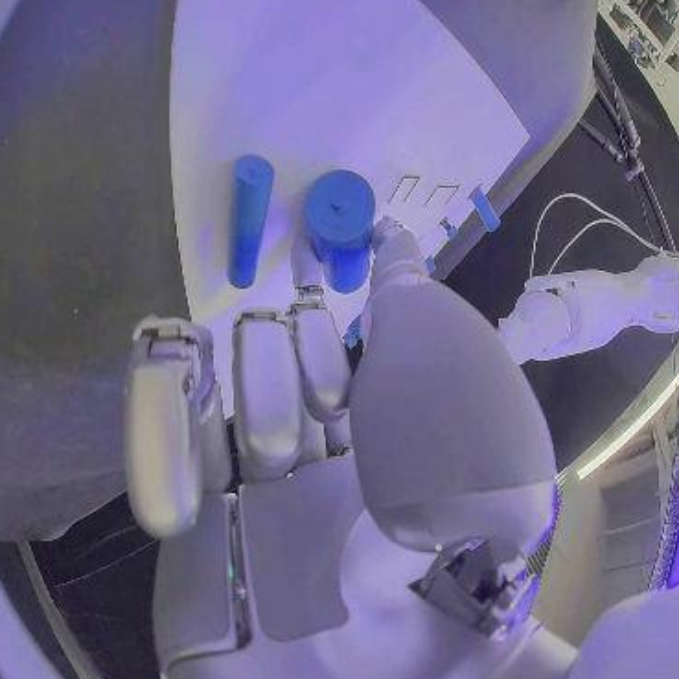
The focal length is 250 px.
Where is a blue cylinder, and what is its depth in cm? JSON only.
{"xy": [254, 177], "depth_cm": 7.3}
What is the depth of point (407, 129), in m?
0.12
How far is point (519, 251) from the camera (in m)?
0.68
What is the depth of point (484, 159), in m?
0.22
